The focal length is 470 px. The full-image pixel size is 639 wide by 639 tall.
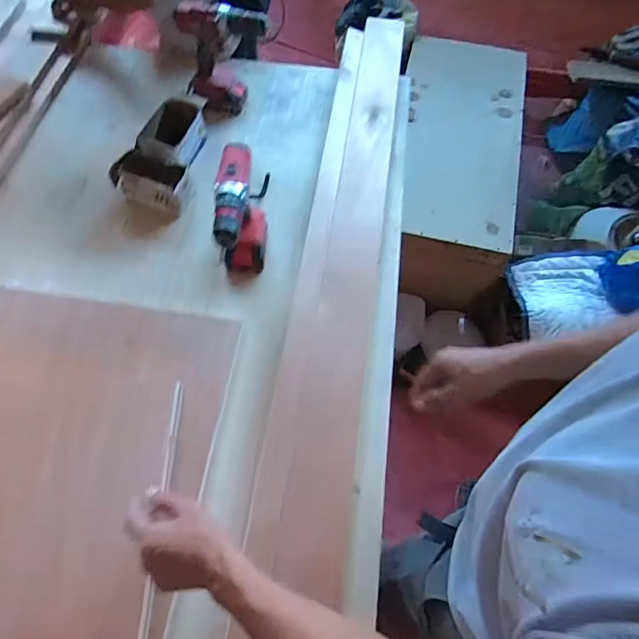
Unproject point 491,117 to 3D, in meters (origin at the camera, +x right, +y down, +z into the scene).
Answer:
(0.584, -0.684, 1.602)

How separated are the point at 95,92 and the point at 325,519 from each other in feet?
3.53

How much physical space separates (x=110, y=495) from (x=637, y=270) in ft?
4.41

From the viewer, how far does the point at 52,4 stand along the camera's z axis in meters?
1.18

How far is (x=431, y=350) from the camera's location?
1520 mm

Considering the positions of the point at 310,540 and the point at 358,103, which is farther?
the point at 358,103

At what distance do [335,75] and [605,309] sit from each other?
979 mm

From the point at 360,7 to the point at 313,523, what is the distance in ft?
6.07

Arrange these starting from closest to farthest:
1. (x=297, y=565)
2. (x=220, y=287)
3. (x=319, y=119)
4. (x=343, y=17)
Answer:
1. (x=297, y=565)
2. (x=220, y=287)
3. (x=319, y=119)
4. (x=343, y=17)

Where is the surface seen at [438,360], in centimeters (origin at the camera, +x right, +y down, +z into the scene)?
(16.6, 5.8, 66.0)

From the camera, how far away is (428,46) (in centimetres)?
173.0

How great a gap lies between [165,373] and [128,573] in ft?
0.94

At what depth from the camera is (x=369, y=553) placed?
2.253 feet

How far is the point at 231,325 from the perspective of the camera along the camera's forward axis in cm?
85.1

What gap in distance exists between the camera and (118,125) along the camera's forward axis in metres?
1.08

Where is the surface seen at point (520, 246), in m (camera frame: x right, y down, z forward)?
(0.650, -0.235, 1.530)

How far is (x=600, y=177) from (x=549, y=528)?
1.73 metres

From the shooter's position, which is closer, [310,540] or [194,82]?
[310,540]

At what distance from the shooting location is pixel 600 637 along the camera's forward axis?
214mm

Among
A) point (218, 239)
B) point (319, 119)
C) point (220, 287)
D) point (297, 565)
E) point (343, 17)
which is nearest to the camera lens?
point (297, 565)

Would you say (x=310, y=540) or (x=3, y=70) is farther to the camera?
(x=3, y=70)

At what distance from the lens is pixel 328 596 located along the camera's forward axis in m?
0.64

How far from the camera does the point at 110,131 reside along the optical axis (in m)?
1.07
